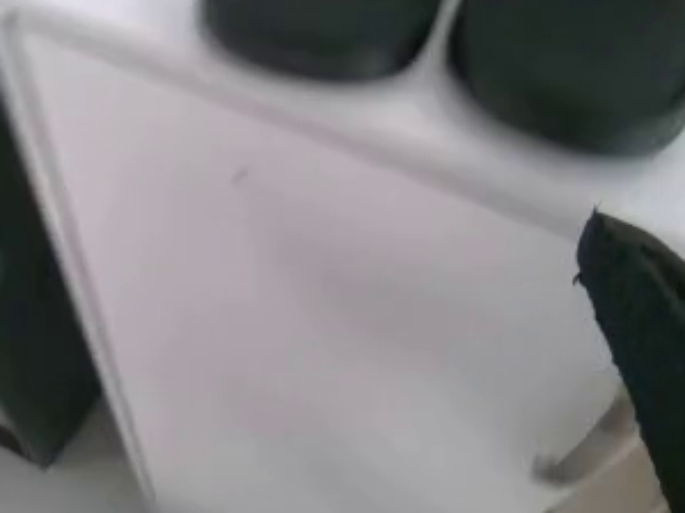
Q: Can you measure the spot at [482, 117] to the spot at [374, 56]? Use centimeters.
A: My estimate is 4.2 cm.
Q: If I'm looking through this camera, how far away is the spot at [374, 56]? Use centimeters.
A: Maybe 26.3 cm.
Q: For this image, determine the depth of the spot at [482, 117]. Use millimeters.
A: Looks like 260 mm.
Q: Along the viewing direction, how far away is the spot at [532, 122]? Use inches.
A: Its depth is about 10.0 in.
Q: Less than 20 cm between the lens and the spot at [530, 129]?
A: No
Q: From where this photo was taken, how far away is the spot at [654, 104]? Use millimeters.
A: It's about 254 mm away.
